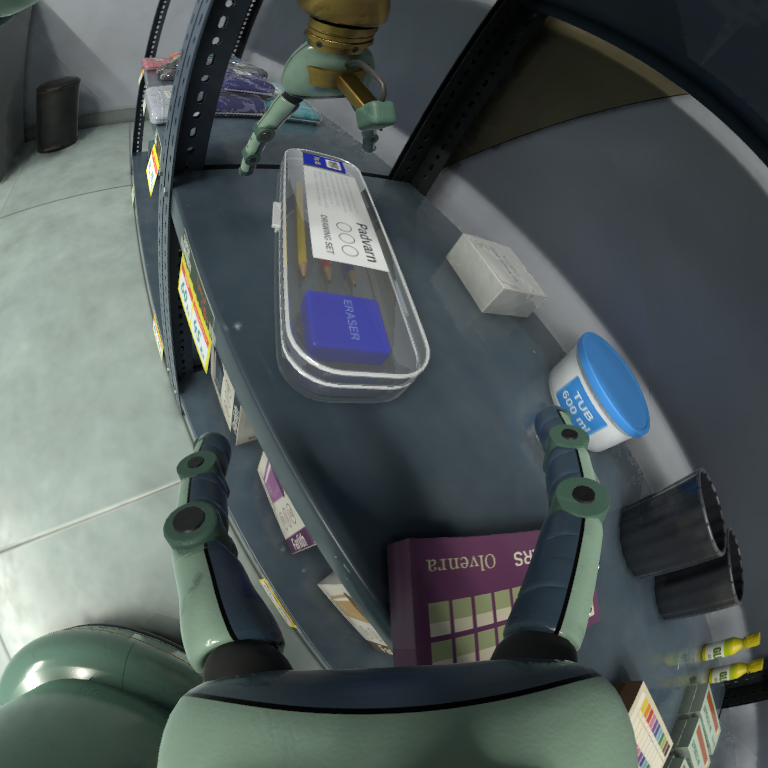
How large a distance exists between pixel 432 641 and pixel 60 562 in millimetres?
686

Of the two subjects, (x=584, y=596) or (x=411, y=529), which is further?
(x=411, y=529)

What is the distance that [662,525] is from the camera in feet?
0.713

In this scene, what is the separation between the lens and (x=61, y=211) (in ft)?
2.288

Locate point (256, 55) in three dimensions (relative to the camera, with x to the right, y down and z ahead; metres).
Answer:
(-0.477, -1.230, 0.770)

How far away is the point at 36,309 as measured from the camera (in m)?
0.536

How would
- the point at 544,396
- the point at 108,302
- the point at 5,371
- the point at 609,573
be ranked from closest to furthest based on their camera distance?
1. the point at 609,573
2. the point at 544,396
3. the point at 5,371
4. the point at 108,302

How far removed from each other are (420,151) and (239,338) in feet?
1.436

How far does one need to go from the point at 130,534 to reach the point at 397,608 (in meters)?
0.591

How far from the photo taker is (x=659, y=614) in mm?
228

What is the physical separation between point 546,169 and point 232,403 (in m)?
0.584

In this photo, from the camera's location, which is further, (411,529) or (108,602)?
(108,602)

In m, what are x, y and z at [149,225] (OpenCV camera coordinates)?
(-0.677, -0.458, 0.736)

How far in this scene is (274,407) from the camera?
18.9 cm

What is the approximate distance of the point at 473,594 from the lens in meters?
0.149

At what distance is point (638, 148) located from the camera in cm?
26.1

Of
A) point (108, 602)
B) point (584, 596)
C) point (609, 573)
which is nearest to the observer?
point (584, 596)

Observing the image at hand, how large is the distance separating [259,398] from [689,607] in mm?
460

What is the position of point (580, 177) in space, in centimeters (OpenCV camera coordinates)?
(26.0, -27.4, 33.6)

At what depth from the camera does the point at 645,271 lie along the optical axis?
0.318 meters

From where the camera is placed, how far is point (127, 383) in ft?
1.959

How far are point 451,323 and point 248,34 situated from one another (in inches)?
56.78
